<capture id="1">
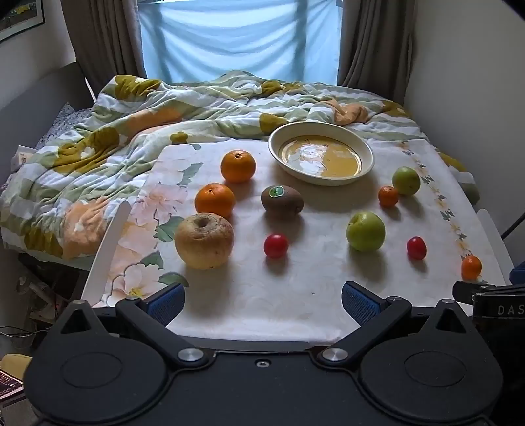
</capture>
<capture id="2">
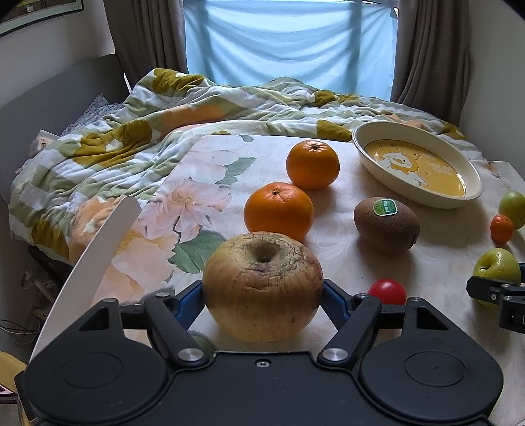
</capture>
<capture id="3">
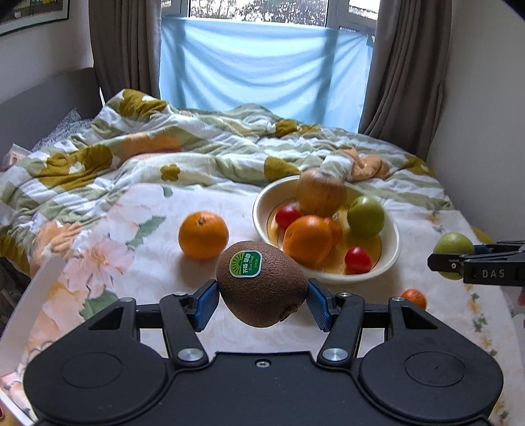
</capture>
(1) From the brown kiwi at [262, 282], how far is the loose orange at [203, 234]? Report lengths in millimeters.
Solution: 149
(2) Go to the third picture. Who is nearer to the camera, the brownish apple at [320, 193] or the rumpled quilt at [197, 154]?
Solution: brownish apple
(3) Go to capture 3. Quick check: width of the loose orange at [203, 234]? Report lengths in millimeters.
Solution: 57
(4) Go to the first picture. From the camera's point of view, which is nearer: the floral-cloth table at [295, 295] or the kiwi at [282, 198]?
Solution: floral-cloth table
